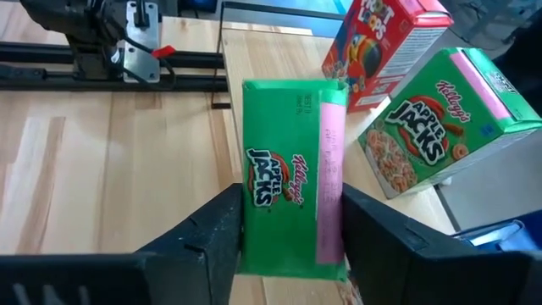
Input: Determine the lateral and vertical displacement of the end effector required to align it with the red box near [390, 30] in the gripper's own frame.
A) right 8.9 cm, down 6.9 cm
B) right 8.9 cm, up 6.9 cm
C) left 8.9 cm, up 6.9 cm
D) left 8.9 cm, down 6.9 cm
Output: B
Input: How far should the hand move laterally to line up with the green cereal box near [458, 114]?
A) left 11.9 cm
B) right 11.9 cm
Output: B
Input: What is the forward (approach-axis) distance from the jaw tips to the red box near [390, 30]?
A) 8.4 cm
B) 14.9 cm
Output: B
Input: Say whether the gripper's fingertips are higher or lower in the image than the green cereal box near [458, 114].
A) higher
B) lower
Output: B
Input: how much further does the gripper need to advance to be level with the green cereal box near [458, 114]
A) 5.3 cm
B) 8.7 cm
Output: B
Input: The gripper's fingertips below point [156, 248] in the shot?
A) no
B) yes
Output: A
